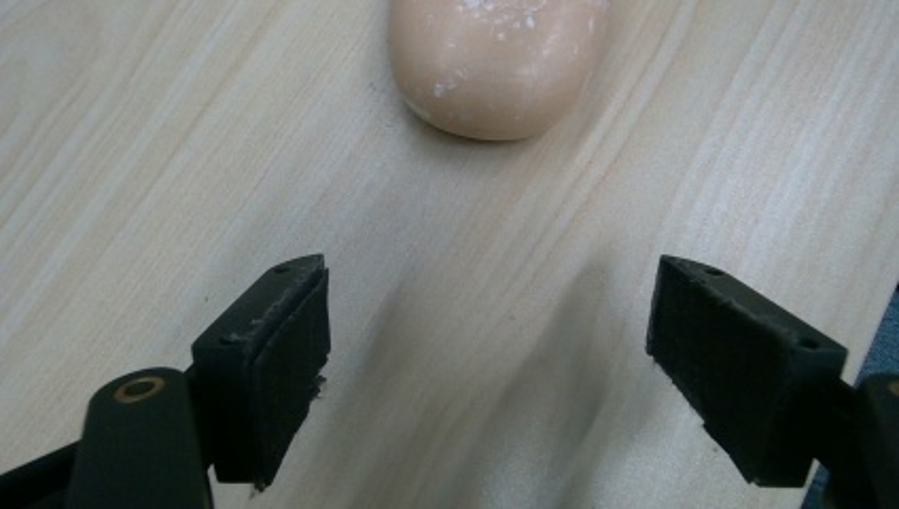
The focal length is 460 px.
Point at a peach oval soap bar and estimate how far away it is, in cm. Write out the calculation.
Position in the image: (495, 58)
Edge pixels: (393, 69), (590, 69)
Span in the image = 590 - 393 = 197 px
Physical span ≈ 5.2 cm
Depth = focal length * physical span / span in the image = 460 * 5.2 / 197 = 12.1 cm
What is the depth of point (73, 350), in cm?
13.2
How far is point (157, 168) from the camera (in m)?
0.139
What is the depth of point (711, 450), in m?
0.117
